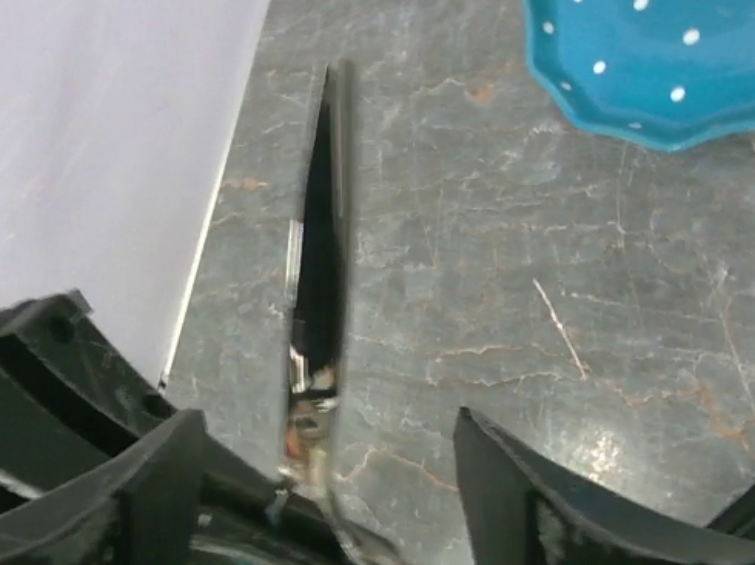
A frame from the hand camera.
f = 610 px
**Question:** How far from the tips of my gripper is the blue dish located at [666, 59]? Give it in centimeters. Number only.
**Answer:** 30.1

